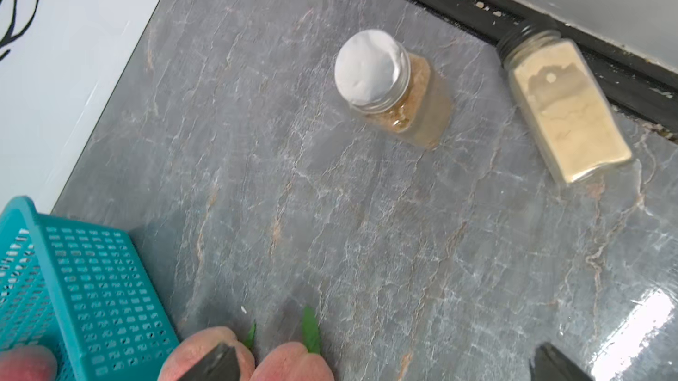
Q1. So is the basket at column 57, row 287 left of the fingers, or right of them?
(A) left
(B) right
A1. (A) left

Q2. Would a 0.3 m advance of the TCP along its approach vector fall short of the basket at column 57, row 287?
(A) No
(B) Yes
A2. (A) No

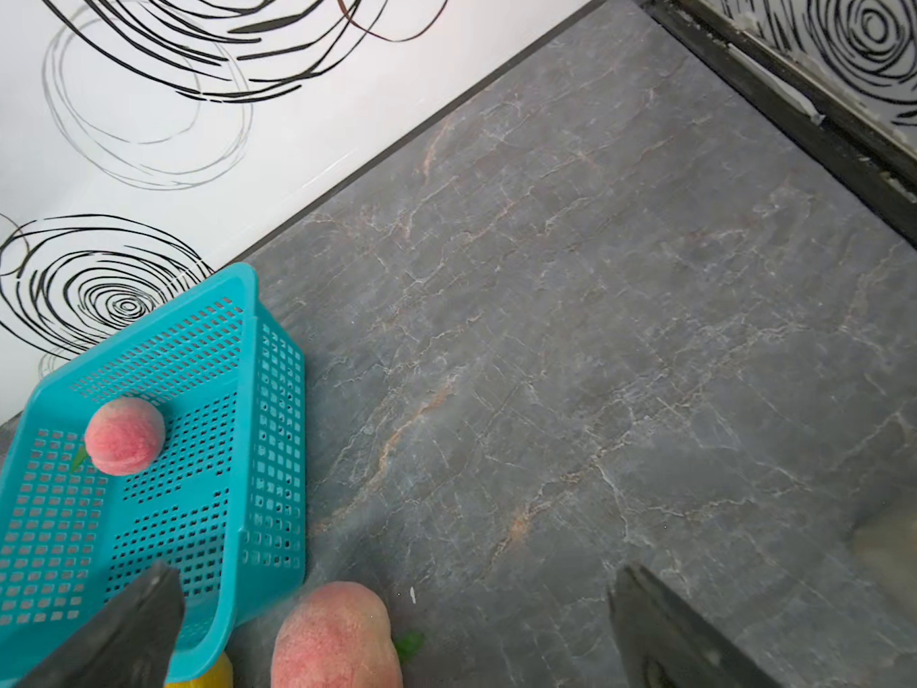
Q3. So is the basket at column 205, row 357 left of the fingers, or right of them?
(A) right
(B) left
A3. (B) left

Q4. Would a 0.24 m advance of the TCP along its approach vector fall short of the basket at column 205, row 357?
(A) Yes
(B) No
A4. (A) Yes

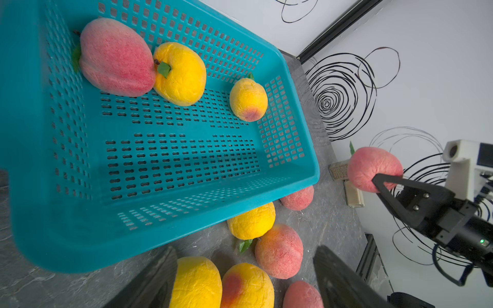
Q5. So is the pink-red round toy peach at column 295, row 201 left of the fingers, or right of them?
(A) left
(B) right
A5. (B) right

Q6. Would a 0.2 m advance of the TCP along its approach vector fall short of the basket at column 129, row 172?
(A) Yes
(B) No
A6. (B) No

